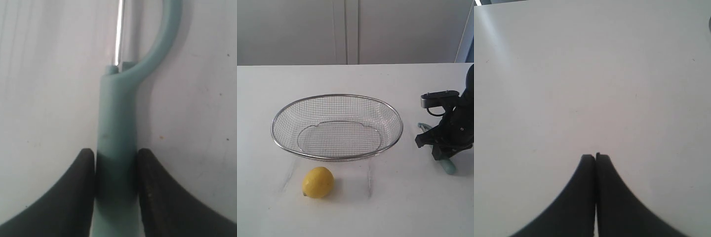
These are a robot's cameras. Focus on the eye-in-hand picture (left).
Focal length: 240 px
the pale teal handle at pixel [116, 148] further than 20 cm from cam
no
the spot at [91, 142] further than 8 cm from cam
yes
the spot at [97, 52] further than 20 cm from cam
no
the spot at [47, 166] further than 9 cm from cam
yes
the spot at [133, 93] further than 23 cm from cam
no
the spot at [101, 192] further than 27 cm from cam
no
